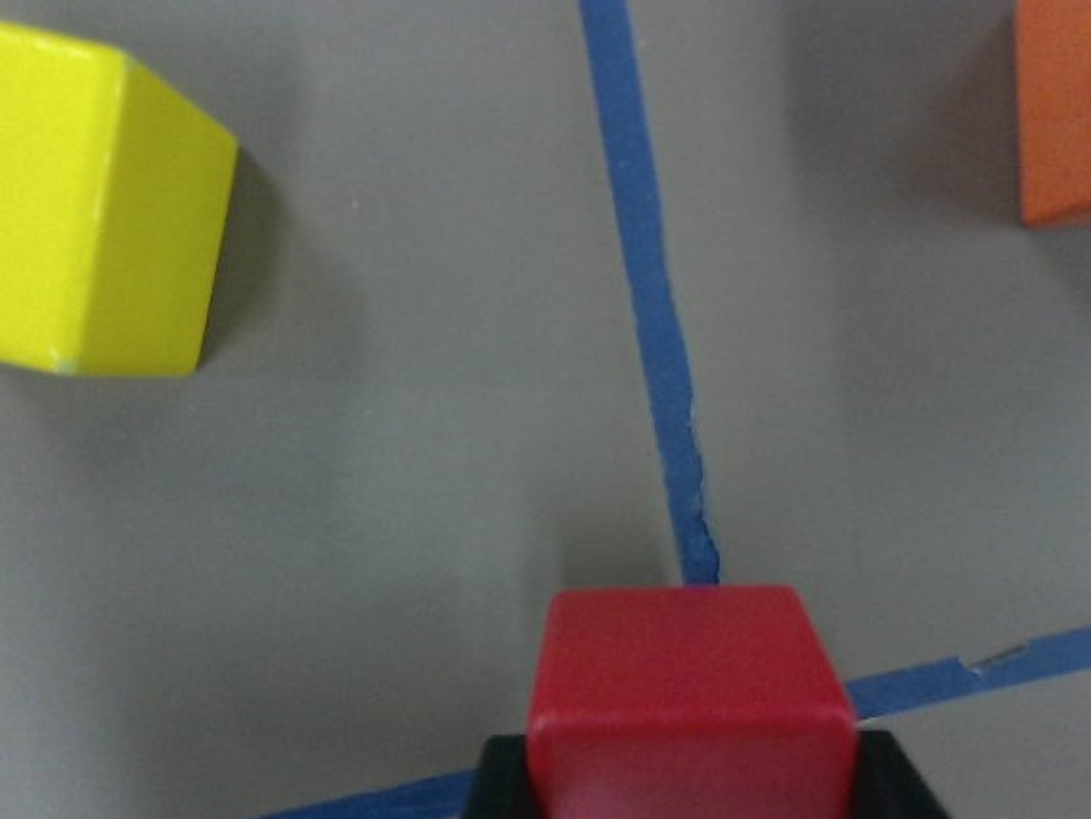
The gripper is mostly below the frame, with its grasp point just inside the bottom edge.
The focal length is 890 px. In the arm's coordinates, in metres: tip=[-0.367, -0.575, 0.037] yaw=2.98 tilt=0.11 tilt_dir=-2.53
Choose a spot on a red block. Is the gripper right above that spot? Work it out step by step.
Red block: at (691, 747)
Spot straight below the gripper: (686, 780)
Offset right in the image ≈ -0.003 m
Offset up in the image ≈ 0.016 m
Image right, in the arm's axes = (cos(yaw), sin(yaw)) = (cos(2.98), sin(2.98)) = (-0.987, 0.161)
Image up, in the arm's axes = (-sin(yaw), cos(yaw)) = (-0.161, -0.987)
Move = offset right * image right + offset up * image up = -0.003 * (-0.987, 0.161) + 0.016 * (-0.161, -0.987) = (0.000, -0.016) m
New position = tip + move = (-0.367, -0.575) + (0.000, -0.016) = (-0.367, -0.591) m
Length of the move = sqrt(0.000^2 + (-0.016)^2) = 0.016 m
Lined up (within 0.02 m)? 0.016 < 0.02, so yes
